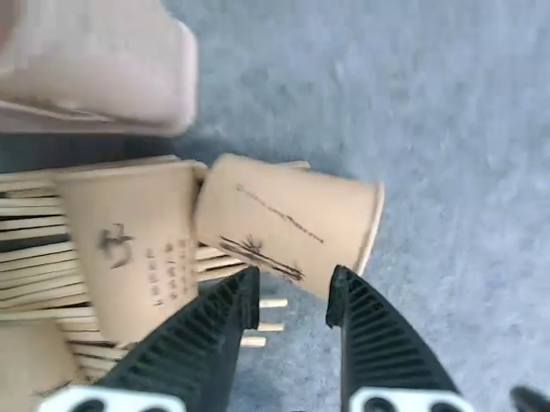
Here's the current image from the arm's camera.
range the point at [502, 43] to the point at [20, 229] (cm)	33.0
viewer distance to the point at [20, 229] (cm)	25.2
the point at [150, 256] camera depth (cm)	19.2
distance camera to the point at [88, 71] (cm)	12.5
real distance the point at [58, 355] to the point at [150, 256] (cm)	10.3
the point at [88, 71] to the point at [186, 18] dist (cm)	14.1
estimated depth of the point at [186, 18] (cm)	24.5
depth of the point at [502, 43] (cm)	24.4
